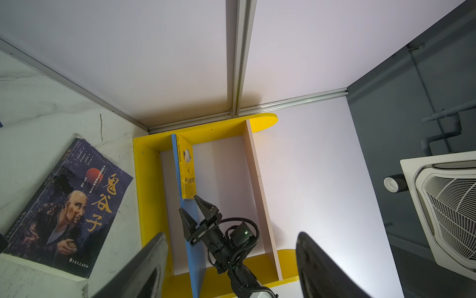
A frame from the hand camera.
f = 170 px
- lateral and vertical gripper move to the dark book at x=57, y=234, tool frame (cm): 28 to the left, then 15 down
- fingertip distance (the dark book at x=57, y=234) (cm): 34
